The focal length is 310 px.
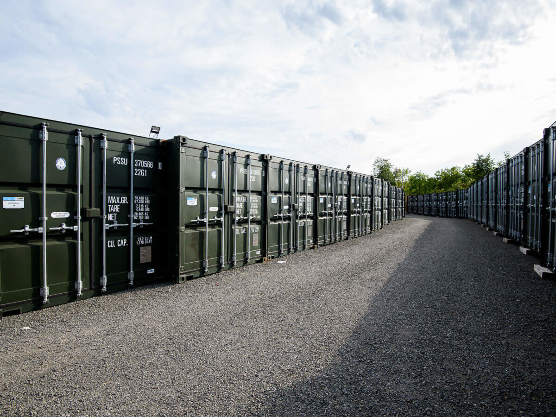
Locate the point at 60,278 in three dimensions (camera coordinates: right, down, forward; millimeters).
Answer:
(-3926, 1267, 5531)

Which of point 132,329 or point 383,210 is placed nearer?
point 132,329

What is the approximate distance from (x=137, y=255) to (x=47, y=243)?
173cm

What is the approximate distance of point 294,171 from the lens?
1109 cm

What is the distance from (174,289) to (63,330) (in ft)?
7.59

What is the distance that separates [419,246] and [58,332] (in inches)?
471

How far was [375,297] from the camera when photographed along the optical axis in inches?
237

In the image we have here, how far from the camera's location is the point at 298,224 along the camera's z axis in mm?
11352

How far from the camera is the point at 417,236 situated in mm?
16031

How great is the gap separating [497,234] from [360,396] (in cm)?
1624

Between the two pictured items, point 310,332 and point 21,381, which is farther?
point 310,332

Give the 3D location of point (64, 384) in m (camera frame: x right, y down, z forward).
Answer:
(-2.22, 1.83, 3.18)

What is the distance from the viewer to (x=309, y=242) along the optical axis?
480 inches

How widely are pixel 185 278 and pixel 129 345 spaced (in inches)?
127

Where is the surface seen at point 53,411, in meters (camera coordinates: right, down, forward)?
(-2.03, 1.83, 2.77)

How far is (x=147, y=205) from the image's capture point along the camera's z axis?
6.99 metres

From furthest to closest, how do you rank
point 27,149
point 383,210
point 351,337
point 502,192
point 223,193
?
1. point 383,210
2. point 502,192
3. point 223,193
4. point 27,149
5. point 351,337

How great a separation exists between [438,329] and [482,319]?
932 mm

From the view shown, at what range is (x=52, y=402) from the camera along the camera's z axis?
2.89 meters

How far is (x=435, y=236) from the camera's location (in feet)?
50.9

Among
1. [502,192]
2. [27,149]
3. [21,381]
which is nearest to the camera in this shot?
[21,381]

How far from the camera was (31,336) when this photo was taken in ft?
14.3

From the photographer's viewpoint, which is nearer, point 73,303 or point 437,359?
point 437,359
